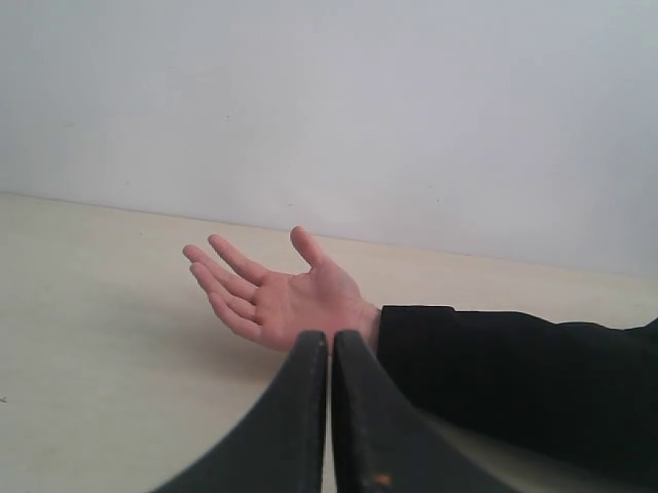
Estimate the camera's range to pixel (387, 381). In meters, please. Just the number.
0.092
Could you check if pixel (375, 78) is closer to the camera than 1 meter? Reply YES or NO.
YES
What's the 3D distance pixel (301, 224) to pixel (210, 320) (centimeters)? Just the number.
23.5
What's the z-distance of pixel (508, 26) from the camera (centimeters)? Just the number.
58.2
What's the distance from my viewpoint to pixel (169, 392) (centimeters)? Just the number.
45.8
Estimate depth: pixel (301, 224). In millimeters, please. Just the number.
744
